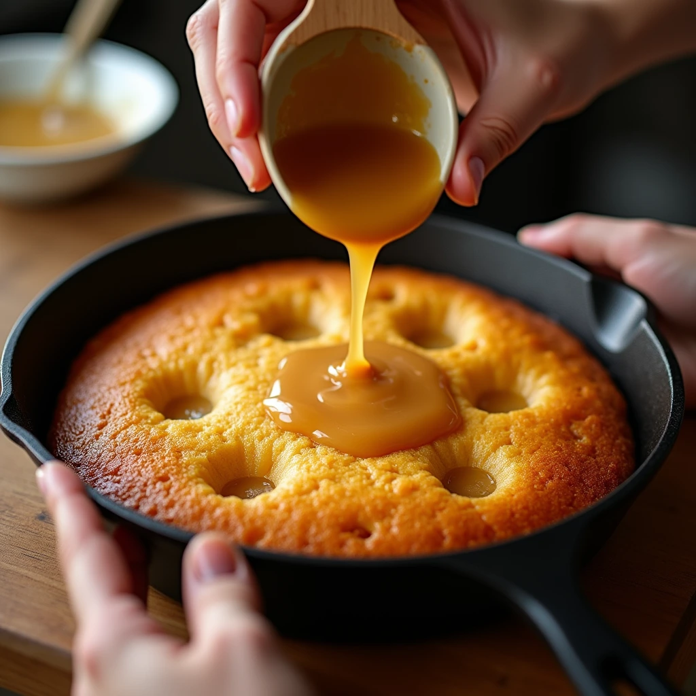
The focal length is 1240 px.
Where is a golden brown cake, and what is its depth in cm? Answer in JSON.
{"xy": [321, 478], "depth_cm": 43.6}
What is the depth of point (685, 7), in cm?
59.8
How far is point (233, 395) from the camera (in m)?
0.479
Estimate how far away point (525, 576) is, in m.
0.366
